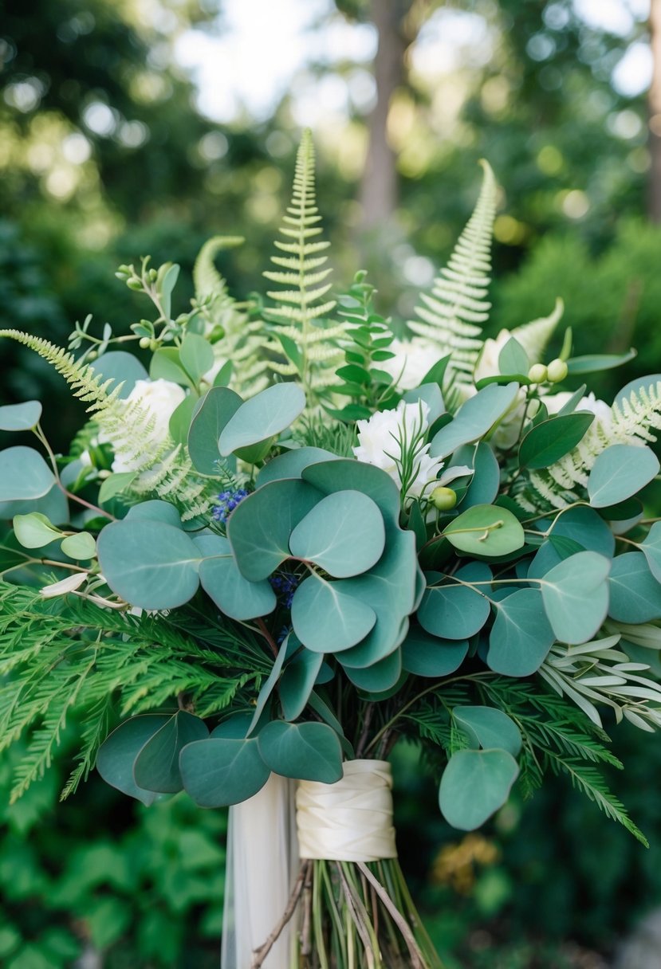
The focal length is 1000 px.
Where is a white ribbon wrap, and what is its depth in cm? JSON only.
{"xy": [348, 815], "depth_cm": 59.9}
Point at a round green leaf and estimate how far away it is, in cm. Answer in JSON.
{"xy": [149, 563], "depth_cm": 52.0}
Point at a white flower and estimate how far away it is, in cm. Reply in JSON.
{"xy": [391, 442], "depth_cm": 56.5}
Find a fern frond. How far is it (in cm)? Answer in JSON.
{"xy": [302, 286], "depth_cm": 63.0}
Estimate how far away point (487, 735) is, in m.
0.55
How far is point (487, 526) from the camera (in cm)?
53.9
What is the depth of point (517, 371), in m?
0.61
